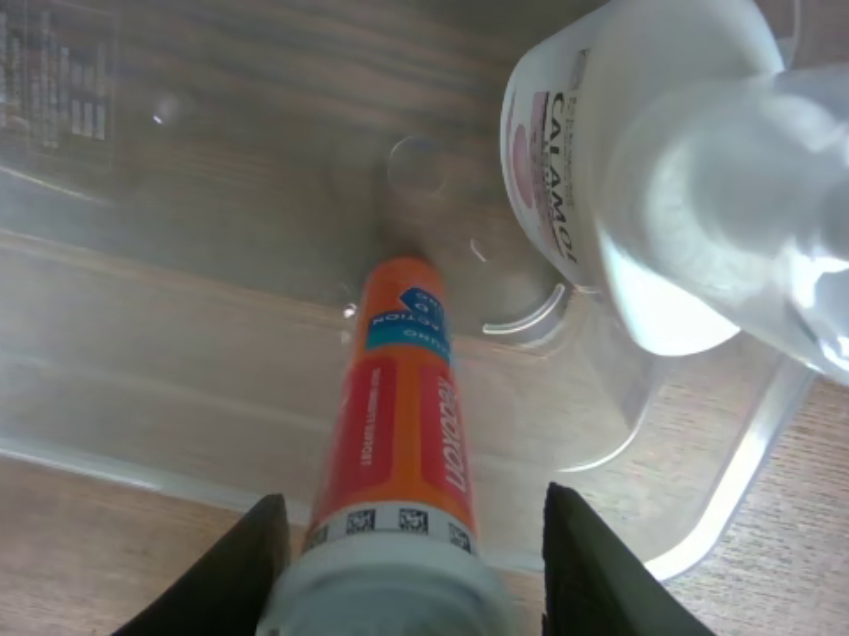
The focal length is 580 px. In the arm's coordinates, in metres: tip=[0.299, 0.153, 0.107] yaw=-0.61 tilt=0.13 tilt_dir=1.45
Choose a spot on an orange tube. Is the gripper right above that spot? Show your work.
Orange tube: at (402, 407)
Going straight down, the gripper lands at: (415, 313)
Gap right in the image ~ 0.001 m
Gap up in the image ~ 0.016 m (measured parallel to the ground, though from here the point appears below the landing spot)
Image right, in the arm's axes = (cos(yaw), sin(yaw)) = (cos(-0.61), sin(-0.61)) = (0.820, -0.573)
Image up, in the arm's axes = (-sin(yaw), cos(yaw)) = (0.573, 0.820)
Move = gap right * image right + gap up * image up = 0.001 * (0.820, -0.573) + 0.016 * (0.573, 0.820) = (0.010, 0.013) m
New position = tip + move = (0.299, 0.153) + (0.010, 0.013) = (0.309, 0.166) m
Distance to move = sqrt(0.010**2 + 0.013**2) = 0.016 m
Lined up (within 0.02 m)? 0.016 < 0.02, so yes
